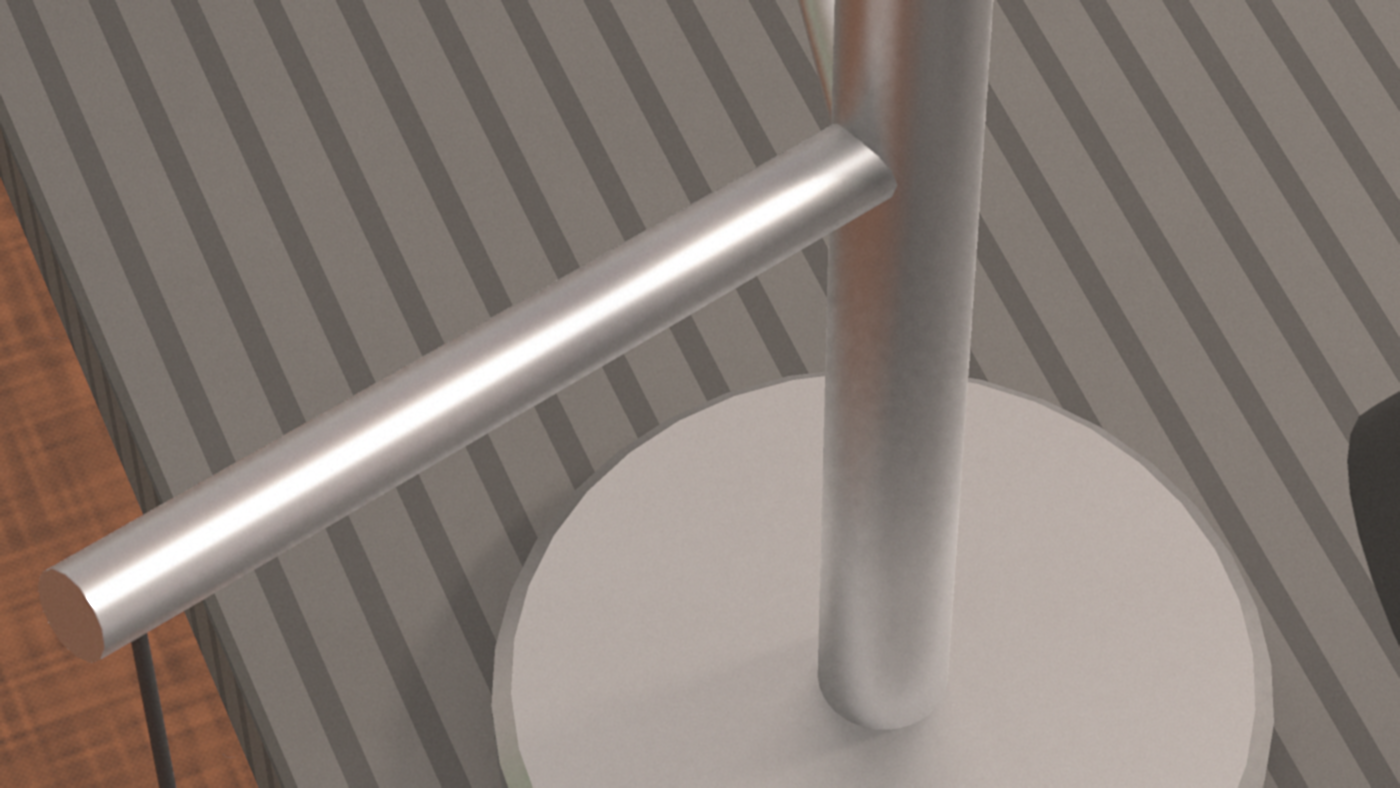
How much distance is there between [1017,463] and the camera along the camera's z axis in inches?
28.70

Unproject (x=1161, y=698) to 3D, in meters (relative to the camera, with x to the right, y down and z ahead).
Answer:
(0.068, 0.045, 0.704)

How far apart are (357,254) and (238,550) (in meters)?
0.24

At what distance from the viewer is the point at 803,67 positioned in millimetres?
793

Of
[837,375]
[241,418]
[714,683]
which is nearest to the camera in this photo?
[837,375]

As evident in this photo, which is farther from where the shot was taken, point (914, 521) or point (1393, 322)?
point (1393, 322)

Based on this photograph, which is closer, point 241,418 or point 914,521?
point 914,521

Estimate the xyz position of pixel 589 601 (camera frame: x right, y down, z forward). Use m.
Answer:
(-0.017, 0.031, 0.715)

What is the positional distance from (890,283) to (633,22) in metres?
0.20

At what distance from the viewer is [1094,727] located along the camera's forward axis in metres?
0.70

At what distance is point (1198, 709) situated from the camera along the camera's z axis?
2.307ft

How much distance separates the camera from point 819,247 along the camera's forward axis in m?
0.77

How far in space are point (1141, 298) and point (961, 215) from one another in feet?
0.54

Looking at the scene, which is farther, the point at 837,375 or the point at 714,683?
the point at 714,683

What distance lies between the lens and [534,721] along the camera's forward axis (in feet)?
2.31

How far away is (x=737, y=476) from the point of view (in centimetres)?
72.8

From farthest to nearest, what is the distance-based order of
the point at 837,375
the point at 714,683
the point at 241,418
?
the point at 241,418
the point at 714,683
the point at 837,375

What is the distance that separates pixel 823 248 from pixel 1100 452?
2.62 inches

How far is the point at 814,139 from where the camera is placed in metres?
0.59

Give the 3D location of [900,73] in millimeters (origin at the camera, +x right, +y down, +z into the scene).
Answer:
(24, -39, 578)

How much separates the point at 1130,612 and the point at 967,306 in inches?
4.05

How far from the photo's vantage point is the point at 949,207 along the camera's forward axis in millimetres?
602

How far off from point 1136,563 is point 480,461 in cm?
10.5
